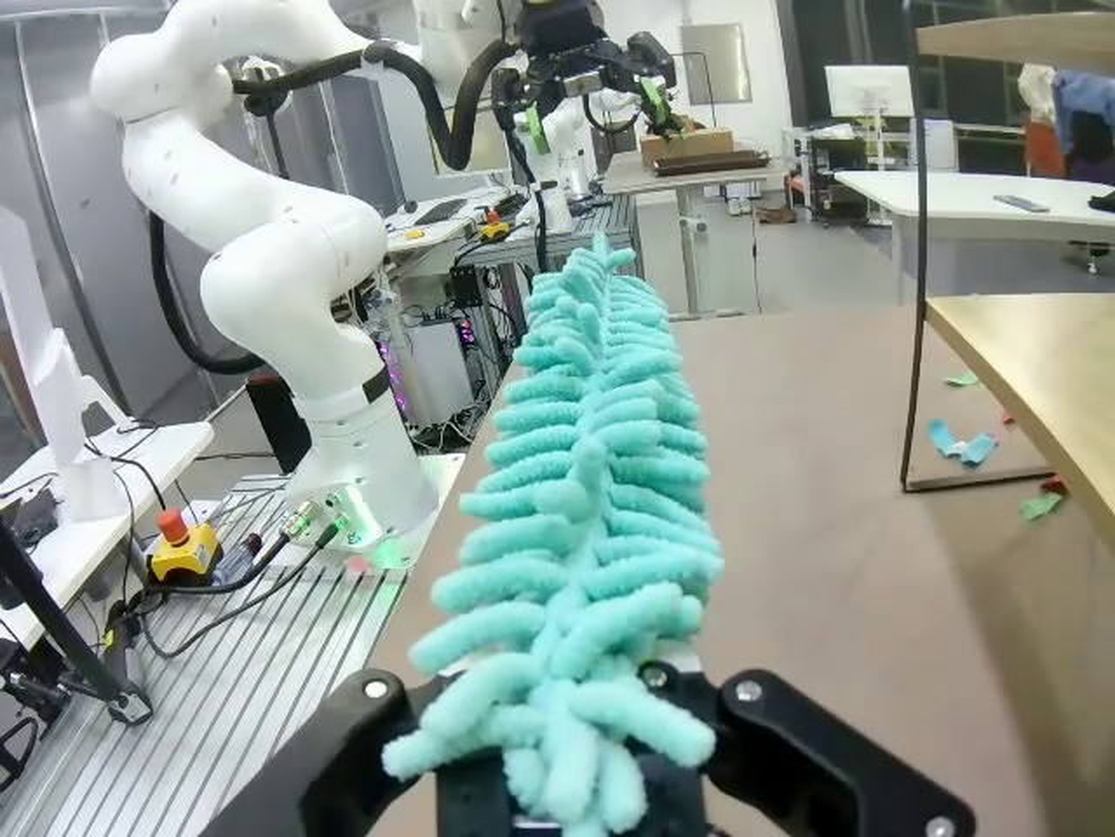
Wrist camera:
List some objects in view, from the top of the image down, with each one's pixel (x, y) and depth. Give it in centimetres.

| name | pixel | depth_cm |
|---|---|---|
| white computer monitor | [854, 89] | 397.6 |
| cardboard box | [715, 140] | 204.3 |
| black keyboard | [443, 211] | 254.2 |
| white computer monitor | [56, 384] | 64.6 |
| blue paper scrap | [941, 435] | 49.9 |
| blue paper scrap | [979, 449] | 46.9 |
| green paper scrap | [1033, 510] | 39.1 |

